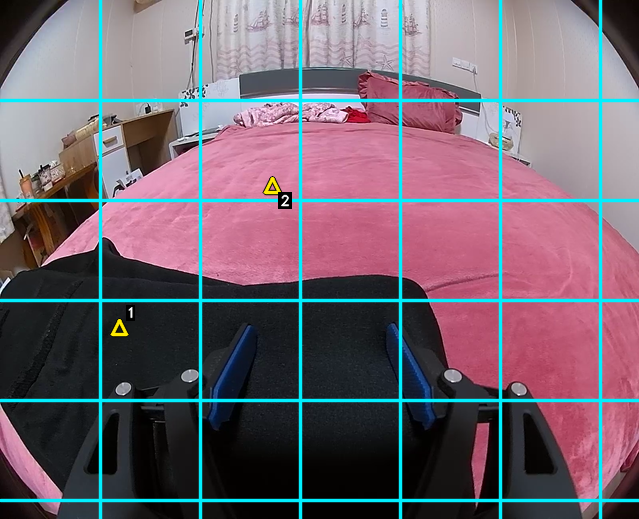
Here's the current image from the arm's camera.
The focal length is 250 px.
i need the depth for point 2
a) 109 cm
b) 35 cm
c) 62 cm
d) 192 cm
b
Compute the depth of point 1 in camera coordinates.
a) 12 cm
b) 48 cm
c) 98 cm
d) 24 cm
a
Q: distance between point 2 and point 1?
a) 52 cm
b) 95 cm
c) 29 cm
c
